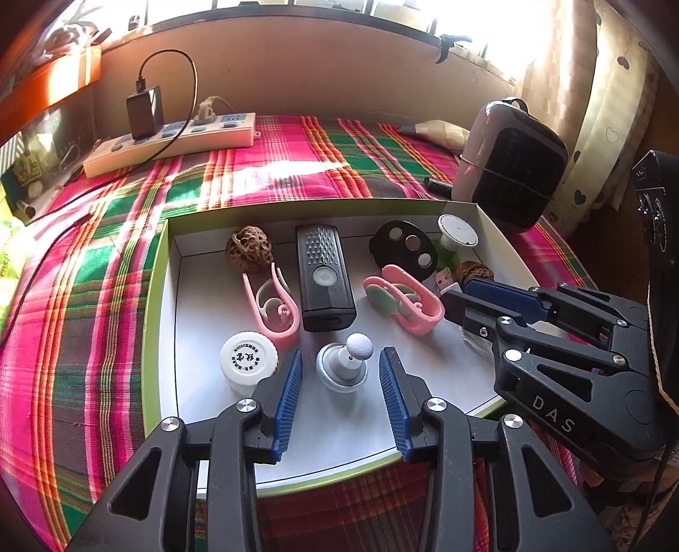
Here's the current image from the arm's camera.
Operator: How wide do my fingers need to spread to hold the black remote located at (x=329, y=309) in inches? A rough figure will do. Write numbers in words.
Robot: one inch
Operator: how far away is the black remote located at (x=329, y=309) from the camera in this shot
Report lengths in inches. A rough figure will do. Write numbers in words.
Robot: five inches
